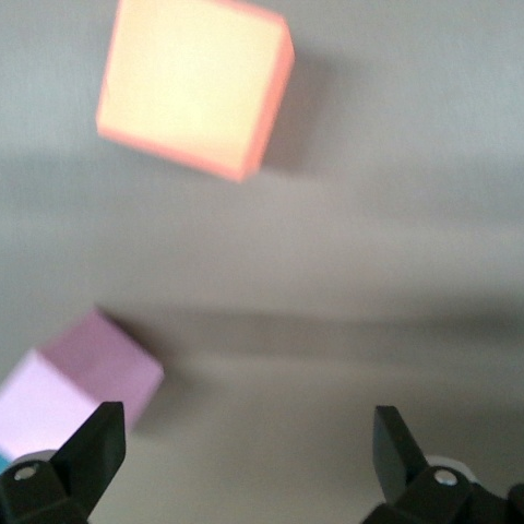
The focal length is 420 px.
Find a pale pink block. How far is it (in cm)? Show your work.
Location: (106, 365)
Edge pixels: (66, 330), (149, 400)
Apparent size = √((149 − 66)² + (400 − 330)²) = 109 px
Actual size ≈ 5.9 cm
Depth = focal length × actual size ÷ apparent size = 420 × 5.9 ÷ 109 = 22.7 cm
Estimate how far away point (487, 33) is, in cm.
19.9
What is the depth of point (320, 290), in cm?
24.2
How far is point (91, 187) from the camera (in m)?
0.237
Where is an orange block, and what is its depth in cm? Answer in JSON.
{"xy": [199, 70], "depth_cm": 16.2}
